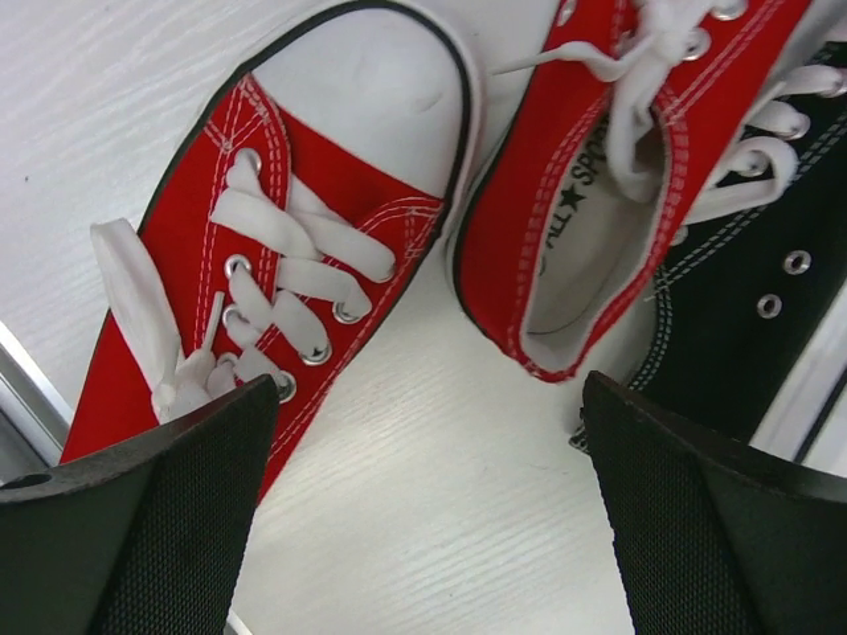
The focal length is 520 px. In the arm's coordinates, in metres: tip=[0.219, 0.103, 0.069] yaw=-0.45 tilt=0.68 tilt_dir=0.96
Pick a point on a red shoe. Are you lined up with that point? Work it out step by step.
Red shoe: at (586, 192)
Spot straight below the gripper: (406, 331)
Offset right in the picture ≈ 0.068 m
Offset up in the picture ≈ 0.055 m
Picture right, in the arm's axes = (cos(yaw), sin(yaw)) = (cos(-0.45), sin(-0.45)) = (0.900, -0.435)
Picture up, in the arm's axes = (-sin(yaw), cos(yaw)) = (0.435, 0.900)
Move = offset right × picture right + offset up × picture up = 0.068 × (0.900, -0.435) + 0.055 × (0.435, 0.900) = (0.085, 0.020) m
Target = tip + move = (0.219, 0.103) + (0.085, 0.020) = (0.304, 0.123) m
Length of the move = √(0.085² + 0.020²) = 0.087 m
Lined up (within 0.02 m)? 0.087 ≥ 0.02, so no
